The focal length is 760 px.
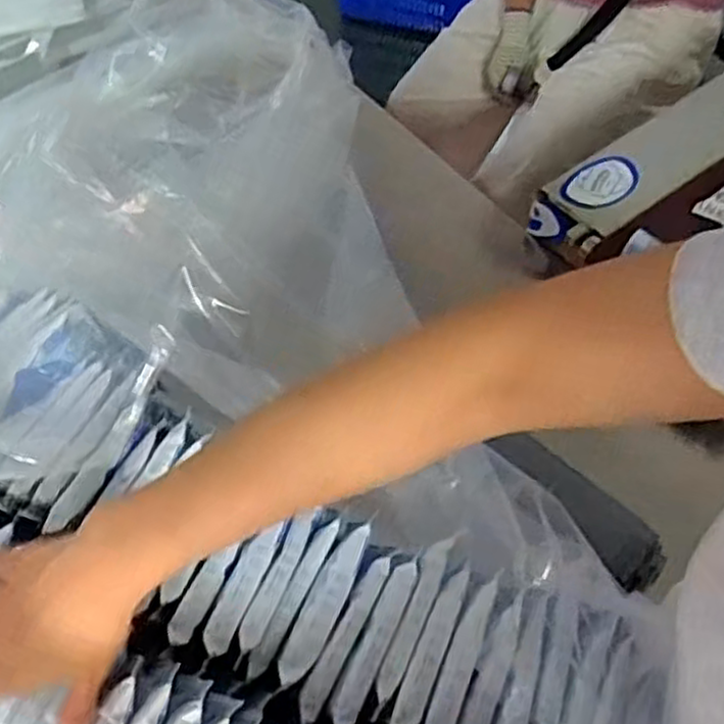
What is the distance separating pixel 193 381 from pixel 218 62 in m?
0.742

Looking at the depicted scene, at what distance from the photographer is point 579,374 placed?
0.325m

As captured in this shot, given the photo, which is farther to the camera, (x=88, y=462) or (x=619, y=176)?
(x=619, y=176)

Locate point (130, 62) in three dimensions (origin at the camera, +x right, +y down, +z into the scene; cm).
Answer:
(-34.2, -44.2, 111.7)

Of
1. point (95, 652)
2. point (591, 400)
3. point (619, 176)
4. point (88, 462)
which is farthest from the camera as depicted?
point (619, 176)

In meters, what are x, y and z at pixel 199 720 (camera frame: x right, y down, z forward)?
(-0.090, 0.198, 0.424)

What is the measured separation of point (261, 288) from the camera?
22.17 inches

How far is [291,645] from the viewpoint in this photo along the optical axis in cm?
51.3

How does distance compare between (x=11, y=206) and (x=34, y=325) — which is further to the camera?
(x=11, y=206)

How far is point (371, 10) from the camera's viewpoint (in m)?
2.611

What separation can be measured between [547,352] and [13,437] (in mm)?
433

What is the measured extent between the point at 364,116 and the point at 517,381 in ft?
2.803

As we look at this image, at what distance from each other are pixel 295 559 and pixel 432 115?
1.199 meters

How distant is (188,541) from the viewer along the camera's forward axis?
377 mm

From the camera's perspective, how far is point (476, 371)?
0.348m

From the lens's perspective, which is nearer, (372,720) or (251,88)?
(372,720)

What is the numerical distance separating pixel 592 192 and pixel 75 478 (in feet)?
2.158

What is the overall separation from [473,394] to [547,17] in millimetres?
1242

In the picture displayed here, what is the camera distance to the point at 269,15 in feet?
3.617

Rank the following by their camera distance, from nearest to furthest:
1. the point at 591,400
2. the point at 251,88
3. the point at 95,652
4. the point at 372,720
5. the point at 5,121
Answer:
the point at 591,400 < the point at 95,652 < the point at 372,720 < the point at 5,121 < the point at 251,88

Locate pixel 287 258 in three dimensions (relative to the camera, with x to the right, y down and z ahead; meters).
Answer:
(-0.055, -0.076, 0.558)

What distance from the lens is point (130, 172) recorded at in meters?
1.024

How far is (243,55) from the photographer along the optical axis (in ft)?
3.782
